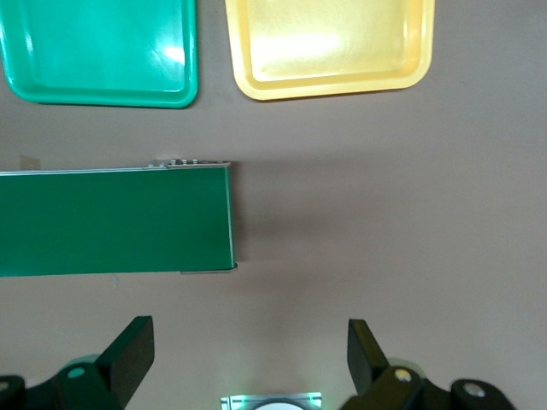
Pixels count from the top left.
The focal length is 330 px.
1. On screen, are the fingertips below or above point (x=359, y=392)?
above
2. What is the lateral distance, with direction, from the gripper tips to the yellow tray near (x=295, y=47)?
right by 1.6 in
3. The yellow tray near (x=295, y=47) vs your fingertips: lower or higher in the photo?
higher
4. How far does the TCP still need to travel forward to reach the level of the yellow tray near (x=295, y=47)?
12.6 in
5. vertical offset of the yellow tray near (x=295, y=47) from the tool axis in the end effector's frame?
up by 9.6 in
